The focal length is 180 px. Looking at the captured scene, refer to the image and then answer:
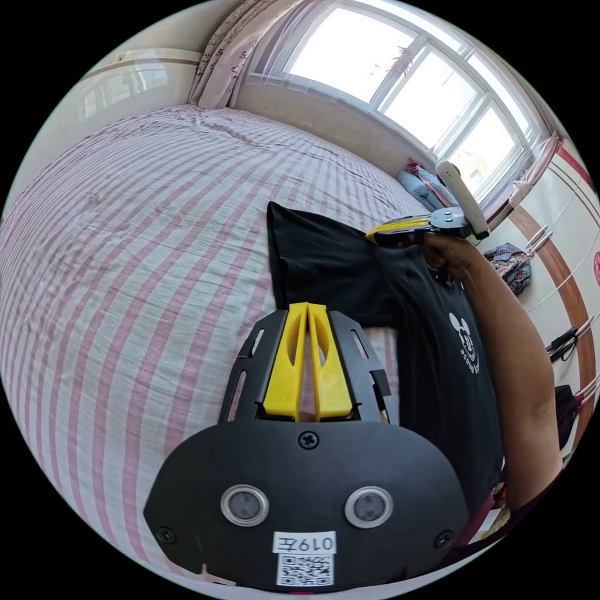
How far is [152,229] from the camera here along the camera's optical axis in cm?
15.9

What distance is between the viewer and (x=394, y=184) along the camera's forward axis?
904 millimetres

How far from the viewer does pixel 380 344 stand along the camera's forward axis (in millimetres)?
216

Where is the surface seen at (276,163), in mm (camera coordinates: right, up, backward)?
(-72, 378, -383)

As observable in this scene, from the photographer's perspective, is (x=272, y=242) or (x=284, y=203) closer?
(x=272, y=242)

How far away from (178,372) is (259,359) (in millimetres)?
91

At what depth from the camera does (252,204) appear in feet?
0.839

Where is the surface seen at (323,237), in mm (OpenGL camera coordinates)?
(33, 109, -278)

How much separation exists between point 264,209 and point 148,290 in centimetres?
21.3

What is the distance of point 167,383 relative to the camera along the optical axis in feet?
0.350

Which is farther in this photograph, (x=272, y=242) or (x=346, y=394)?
(x=272, y=242)

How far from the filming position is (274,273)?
206mm

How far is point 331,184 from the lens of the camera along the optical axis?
431mm

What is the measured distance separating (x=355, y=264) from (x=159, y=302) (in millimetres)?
266

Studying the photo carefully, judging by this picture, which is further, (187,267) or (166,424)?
(187,267)

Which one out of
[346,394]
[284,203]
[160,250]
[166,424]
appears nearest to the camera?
[346,394]

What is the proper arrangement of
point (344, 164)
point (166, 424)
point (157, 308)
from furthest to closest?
1. point (344, 164)
2. point (157, 308)
3. point (166, 424)

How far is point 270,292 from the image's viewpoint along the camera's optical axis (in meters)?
0.190

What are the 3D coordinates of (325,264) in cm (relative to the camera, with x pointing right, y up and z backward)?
(3.1, 5.6, -24.0)

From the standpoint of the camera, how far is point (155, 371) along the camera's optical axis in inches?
4.16

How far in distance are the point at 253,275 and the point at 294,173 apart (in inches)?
14.16

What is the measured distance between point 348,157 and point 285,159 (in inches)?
26.68

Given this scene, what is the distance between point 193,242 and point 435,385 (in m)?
0.377
